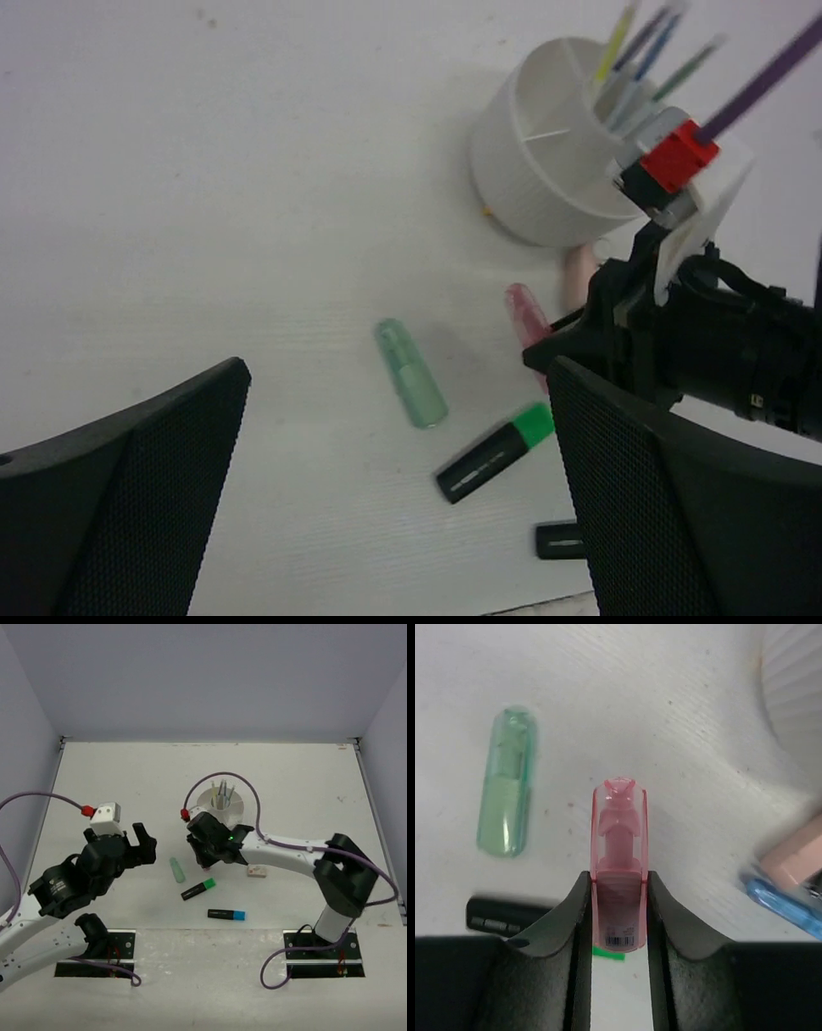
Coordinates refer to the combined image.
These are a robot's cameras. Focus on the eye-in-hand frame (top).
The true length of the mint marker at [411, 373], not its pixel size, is 8.5 cm.
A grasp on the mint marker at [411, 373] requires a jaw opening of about 2.8 cm.
